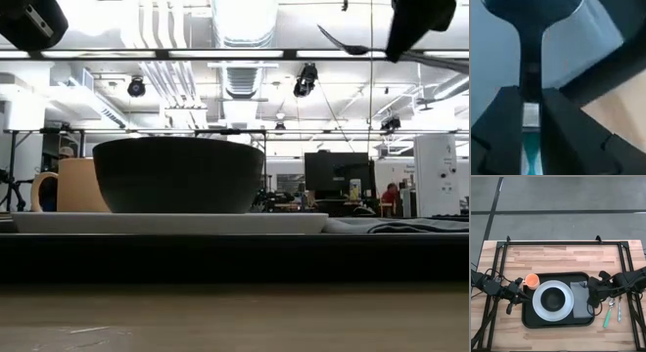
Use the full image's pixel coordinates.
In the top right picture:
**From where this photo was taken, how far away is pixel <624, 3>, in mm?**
Somewhere near 313 millimeters.

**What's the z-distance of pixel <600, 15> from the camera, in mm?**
309 millimeters, roughly.

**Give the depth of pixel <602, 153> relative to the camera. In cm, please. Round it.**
Somewhere near 7 centimeters.

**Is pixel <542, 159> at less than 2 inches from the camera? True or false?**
false

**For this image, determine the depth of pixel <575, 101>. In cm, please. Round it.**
Depth: 31 centimeters.

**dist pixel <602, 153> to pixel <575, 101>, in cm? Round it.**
That's roughly 23 centimeters.

